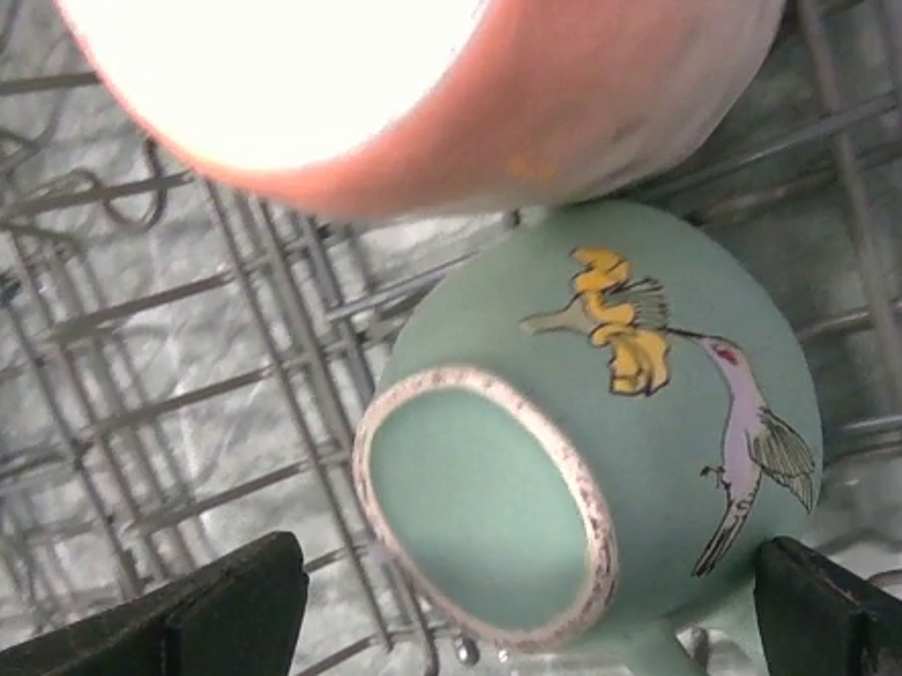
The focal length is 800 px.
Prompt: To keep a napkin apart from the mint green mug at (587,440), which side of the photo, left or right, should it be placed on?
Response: Left.

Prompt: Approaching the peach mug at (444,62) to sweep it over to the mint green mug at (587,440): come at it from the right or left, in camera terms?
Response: Left.

